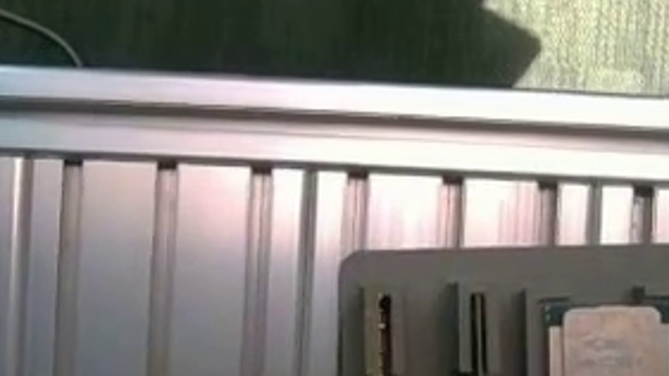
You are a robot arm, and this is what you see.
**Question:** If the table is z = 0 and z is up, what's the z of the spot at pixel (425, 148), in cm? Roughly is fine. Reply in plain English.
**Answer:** Its height is 0 centimetres.

